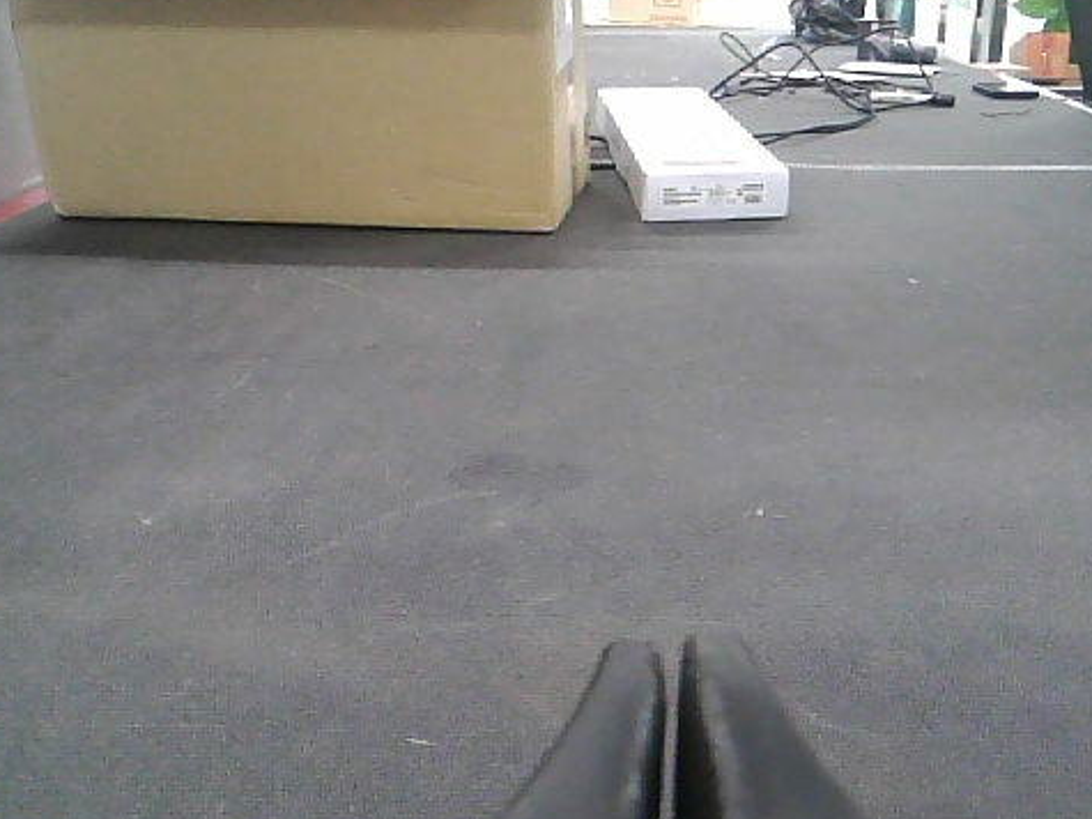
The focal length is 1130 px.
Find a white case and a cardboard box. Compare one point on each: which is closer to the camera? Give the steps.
White case: at (693, 155), depth ≈ 113.8 cm
Cardboard box: at (290, 79), depth ≈ 97.4 cm
Comparison: 97.4 < 113.8
Closer: cardboard box
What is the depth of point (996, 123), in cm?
165.8
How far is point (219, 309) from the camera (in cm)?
81.7
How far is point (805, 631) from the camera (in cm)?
44.5
